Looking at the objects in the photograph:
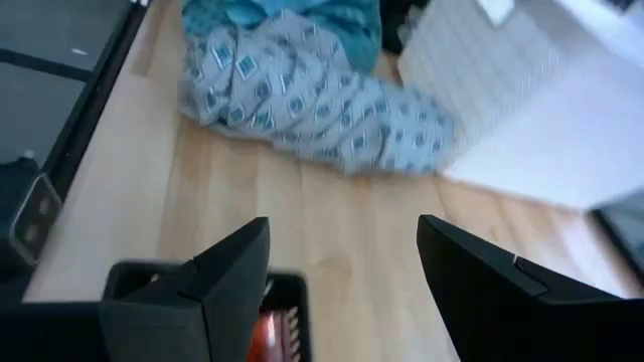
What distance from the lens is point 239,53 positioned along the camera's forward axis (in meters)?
0.274

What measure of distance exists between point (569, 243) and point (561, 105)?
25.7 centimetres

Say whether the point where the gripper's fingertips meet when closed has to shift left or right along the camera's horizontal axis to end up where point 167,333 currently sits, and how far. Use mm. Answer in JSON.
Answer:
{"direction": "left", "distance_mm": 32}

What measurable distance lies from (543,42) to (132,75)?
403mm

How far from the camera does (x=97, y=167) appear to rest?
25.5 cm

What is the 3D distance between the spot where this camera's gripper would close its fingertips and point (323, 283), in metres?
0.188

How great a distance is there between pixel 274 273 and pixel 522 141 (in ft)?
1.074

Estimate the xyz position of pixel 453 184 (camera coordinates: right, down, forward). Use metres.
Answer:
(0.181, 0.004, 0.445)

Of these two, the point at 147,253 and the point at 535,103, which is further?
the point at 535,103

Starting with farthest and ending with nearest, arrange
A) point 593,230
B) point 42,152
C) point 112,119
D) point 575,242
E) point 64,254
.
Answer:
point 593,230
point 575,242
point 112,119
point 42,152
point 64,254

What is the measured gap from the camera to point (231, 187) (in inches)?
11.71

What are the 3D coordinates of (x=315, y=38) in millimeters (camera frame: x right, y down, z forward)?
(-5, -155, 356)

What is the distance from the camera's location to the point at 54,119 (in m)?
0.263

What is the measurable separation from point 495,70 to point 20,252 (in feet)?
1.436

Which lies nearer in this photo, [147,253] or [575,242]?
[147,253]

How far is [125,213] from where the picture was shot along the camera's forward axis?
24.5 centimetres

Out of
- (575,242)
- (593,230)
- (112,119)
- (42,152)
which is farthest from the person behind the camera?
(593,230)

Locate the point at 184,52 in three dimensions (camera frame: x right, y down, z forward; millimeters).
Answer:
(-155, -147, 374)

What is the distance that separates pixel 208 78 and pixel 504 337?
0.261 metres

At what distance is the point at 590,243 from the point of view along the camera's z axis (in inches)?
19.83

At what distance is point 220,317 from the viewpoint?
0.211 feet

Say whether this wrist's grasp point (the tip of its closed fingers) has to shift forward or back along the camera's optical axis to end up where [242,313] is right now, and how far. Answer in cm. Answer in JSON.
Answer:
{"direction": "back", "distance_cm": 3.3}

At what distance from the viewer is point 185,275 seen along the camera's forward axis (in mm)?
68

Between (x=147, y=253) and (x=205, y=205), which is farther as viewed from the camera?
(x=205, y=205)

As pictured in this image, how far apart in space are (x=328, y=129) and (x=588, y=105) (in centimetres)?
26.3

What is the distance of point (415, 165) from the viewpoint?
0.359m

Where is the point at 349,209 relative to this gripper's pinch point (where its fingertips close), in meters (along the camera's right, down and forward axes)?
(0.020, 0.011, 0.233)
